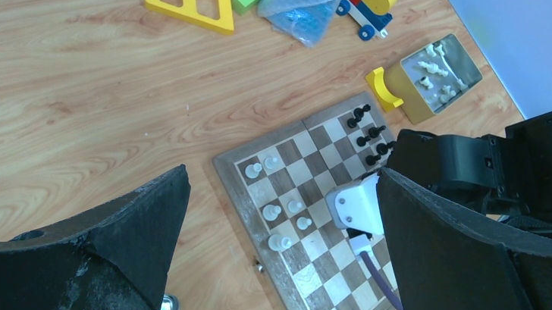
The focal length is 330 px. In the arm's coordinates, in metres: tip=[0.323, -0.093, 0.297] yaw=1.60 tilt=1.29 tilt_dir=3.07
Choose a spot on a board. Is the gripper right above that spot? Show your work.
Board: at (321, 280)
Spot straight below the gripper: (200, 231)
Gap right in the image ≈ 0.151 m
Gap up in the image ≈ -0.055 m
Image right, in the arm's axes = (cos(yaw), sin(yaw)) = (cos(1.60), sin(1.60)) = (-0.029, 1.000)
Image up, in the arm's axes = (-sin(yaw), cos(yaw)) = (-1.000, -0.029)
Move = gap right × image right + gap up × image up = 0.151 × (-0.029, 1.000) + (-0.055) × (-1.000, -0.029) = (0.051, 0.153) m
New position = tip + move = (0.323, -0.093) + (0.051, 0.153) = (0.374, 0.060) m
Length of the move = √(0.051² + 0.153²) = 0.161 m
Lined up (within 0.02 m)? 0.161 ≥ 0.02, so no
